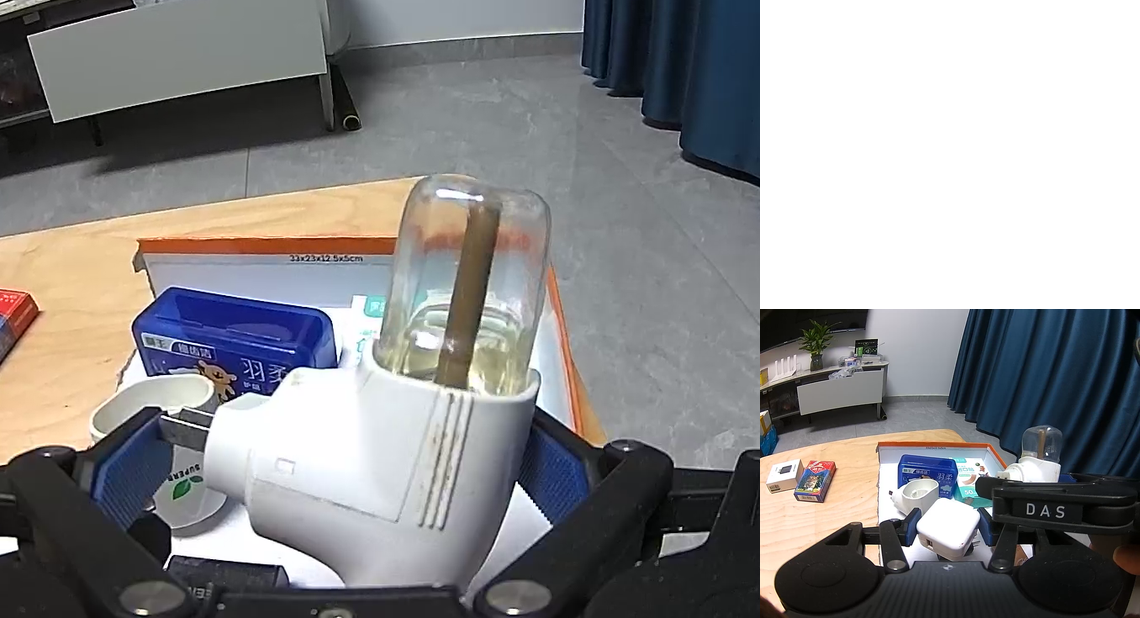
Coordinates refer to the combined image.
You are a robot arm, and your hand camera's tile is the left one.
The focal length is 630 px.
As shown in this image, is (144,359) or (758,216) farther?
(758,216)

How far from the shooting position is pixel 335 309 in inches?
12.08

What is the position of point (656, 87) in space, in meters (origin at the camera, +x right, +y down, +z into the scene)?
(0.604, -0.464, 1.197)

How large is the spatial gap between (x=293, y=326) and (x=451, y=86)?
1357mm

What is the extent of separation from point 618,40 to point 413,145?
56.5cm

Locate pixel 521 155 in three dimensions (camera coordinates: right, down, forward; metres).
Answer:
(0.281, -0.299, 1.194)

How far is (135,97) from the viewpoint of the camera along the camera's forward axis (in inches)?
44.65

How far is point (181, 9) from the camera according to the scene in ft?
3.39

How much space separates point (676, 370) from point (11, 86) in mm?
1433

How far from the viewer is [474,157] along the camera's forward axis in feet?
3.92

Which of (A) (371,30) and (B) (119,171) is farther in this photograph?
(A) (371,30)

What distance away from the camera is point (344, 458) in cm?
10.3

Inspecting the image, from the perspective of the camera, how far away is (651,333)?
2.618ft

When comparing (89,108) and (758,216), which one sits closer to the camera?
(758,216)

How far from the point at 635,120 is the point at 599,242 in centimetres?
51.0

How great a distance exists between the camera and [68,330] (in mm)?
341

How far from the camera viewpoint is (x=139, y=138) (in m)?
1.42
